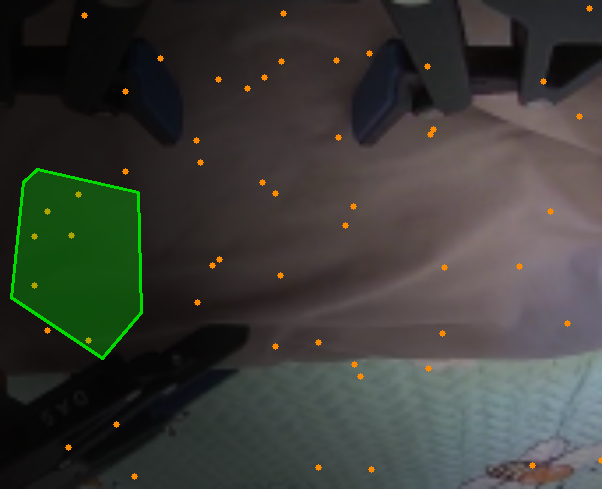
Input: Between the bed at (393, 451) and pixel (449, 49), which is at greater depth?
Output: the bed at (393, 451)
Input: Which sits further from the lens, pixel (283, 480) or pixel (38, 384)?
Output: pixel (283, 480)
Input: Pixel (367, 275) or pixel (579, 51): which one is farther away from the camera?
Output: pixel (367, 275)
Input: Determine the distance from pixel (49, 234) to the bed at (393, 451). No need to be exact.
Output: about 31 cm
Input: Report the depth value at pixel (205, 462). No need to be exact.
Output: about 45 cm
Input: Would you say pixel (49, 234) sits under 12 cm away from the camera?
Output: no
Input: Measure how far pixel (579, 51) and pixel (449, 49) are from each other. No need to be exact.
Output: about 3 cm
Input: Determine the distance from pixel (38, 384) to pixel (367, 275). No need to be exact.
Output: about 32 cm
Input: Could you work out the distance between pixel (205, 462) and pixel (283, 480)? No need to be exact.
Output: about 8 cm
